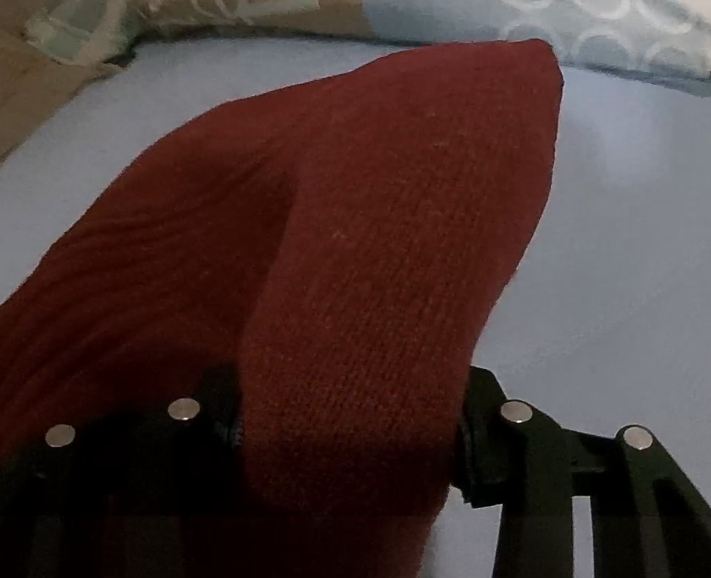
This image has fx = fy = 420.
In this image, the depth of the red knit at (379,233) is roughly 0.10 metres.
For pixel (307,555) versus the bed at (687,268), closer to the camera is pixel (307,555).
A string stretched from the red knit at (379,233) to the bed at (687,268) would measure 0.29 metres.
